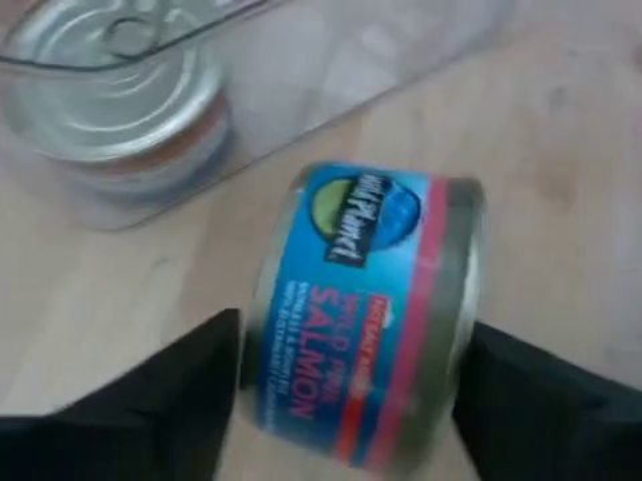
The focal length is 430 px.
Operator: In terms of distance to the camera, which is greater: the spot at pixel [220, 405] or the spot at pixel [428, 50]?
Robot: the spot at pixel [428, 50]
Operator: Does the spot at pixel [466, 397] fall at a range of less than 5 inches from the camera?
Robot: yes
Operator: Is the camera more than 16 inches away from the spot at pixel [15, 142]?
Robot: no
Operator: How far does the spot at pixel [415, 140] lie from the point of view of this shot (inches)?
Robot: approx. 7.6 inches
